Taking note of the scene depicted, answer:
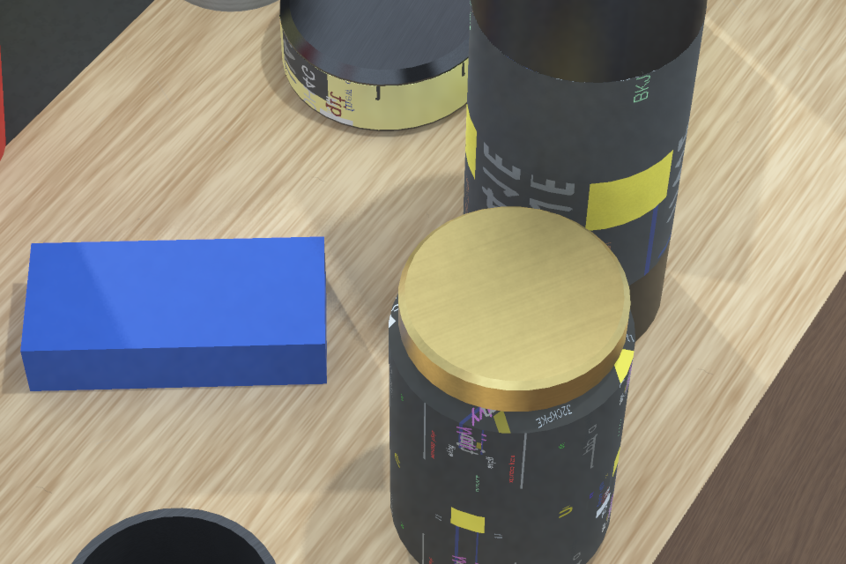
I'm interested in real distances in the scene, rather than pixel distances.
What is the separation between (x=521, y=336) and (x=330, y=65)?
0.23 meters

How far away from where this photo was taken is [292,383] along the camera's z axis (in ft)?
2.55

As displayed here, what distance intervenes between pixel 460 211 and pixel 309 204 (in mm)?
59

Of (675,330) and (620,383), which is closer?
(620,383)

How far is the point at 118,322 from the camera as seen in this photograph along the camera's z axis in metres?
0.76

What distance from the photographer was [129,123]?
0.86 meters

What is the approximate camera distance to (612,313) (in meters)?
0.64

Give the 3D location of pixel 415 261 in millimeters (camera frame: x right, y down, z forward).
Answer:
(-2, -6, 655)

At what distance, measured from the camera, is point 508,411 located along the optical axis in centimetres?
64.0

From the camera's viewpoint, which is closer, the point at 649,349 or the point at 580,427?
the point at 580,427

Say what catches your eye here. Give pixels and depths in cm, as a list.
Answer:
- block (175,314): 76.6 cm

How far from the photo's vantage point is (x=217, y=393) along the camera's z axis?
775mm

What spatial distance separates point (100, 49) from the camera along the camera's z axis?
34.74 inches

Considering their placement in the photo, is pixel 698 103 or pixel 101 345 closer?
pixel 101 345

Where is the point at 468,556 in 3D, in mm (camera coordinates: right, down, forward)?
(15, 90, 701)

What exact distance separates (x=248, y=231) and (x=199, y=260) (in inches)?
1.75

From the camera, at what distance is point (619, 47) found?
2.146 ft

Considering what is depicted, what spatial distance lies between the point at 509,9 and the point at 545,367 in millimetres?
112
